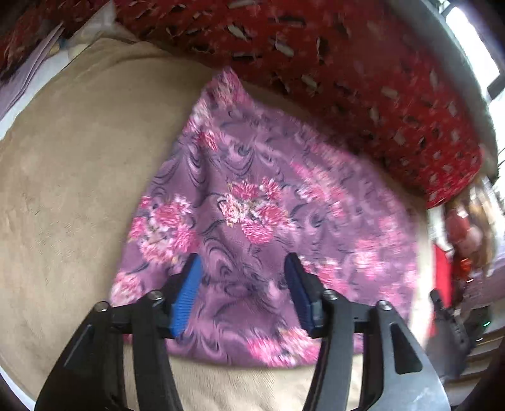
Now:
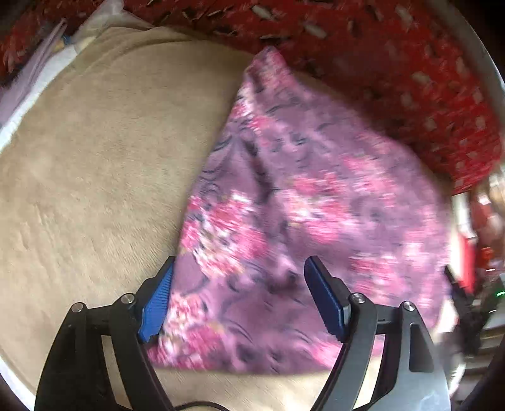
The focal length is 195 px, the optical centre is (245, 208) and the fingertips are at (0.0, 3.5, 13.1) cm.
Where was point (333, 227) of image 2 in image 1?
[269, 230]
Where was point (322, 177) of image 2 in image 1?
[262, 184]
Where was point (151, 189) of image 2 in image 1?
[117, 189]
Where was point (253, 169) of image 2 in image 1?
[195, 177]
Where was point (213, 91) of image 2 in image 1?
[177, 107]
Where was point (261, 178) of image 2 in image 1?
[200, 184]
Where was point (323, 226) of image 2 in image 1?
[258, 228]
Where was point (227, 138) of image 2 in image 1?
[177, 149]
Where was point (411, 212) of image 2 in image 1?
[364, 222]
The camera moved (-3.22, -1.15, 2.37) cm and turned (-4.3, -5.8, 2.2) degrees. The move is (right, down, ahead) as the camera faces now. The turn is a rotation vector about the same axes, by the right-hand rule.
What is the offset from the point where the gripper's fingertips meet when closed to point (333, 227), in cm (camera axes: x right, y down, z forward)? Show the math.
In image 1: (269, 230)
Lens distortion: too large to triangulate
Depth by eye ≈ 13.9 cm
Right of the camera ≈ 6.7 cm
Down from the camera ≈ 1.5 cm
From the fingertips = (right, down, depth) − fingertips = (6.7, 1.5, 13.9) − (0.0, 3.5, 13.1) = (6.7, -2.0, 0.8) cm
Would closing now pinch that exact spot? no
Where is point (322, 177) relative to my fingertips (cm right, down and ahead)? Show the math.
In image 1: (262, 184)
Lens distortion: too large to triangulate
Depth by eye ≈ 15.5 cm
Right of the camera ≈ 6.5 cm
Down from the camera ≈ -2.6 cm
From the fingertips = (right, down, depth) − fingertips = (6.5, -2.6, 15.5) − (0.0, 3.5, 13.1) = (6.5, -6.1, 2.4) cm
Would closing now pinch that exact spot? no
